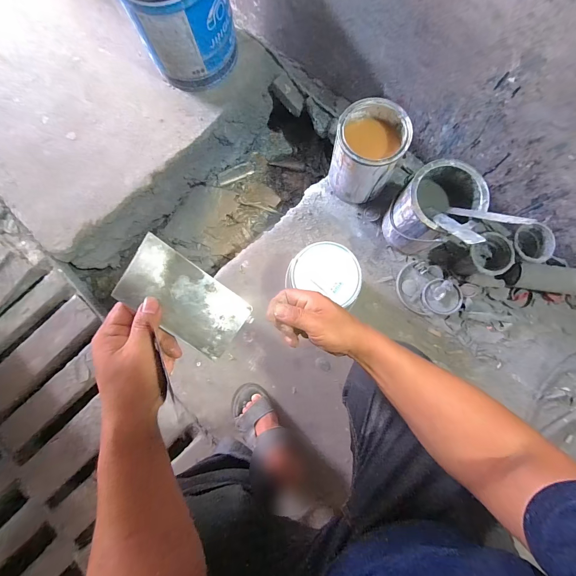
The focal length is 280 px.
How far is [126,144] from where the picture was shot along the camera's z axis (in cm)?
92.3

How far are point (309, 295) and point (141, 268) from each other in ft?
0.622

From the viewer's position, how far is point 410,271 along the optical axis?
79.3 centimetres

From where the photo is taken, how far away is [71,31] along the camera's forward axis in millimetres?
1001

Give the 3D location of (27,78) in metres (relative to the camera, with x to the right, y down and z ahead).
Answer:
(-0.888, -0.717, 0.970)

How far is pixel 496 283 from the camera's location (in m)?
0.771

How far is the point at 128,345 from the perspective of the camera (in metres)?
0.267

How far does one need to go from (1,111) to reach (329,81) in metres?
1.086

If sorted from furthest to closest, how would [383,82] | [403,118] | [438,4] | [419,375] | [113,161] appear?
[113,161] → [383,82] → [403,118] → [438,4] → [419,375]

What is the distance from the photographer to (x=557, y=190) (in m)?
0.630

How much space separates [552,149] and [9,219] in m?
1.515

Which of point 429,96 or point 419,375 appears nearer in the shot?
point 419,375

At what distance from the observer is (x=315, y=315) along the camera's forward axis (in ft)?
1.111

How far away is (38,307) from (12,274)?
0.127m

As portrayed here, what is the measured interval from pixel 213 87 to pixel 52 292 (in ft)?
2.697

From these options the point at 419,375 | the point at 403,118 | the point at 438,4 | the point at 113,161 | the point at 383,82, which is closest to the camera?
the point at 419,375

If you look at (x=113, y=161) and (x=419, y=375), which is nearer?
(x=419, y=375)

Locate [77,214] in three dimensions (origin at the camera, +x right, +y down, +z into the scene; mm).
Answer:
(-661, -231, 893)

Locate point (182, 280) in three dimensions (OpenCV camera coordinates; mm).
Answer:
(-116, -9, 313)

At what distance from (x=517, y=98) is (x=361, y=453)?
0.713 metres

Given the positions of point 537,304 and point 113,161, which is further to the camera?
point 113,161

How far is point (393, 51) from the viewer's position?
659 millimetres

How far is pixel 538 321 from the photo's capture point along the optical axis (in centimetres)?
78.2
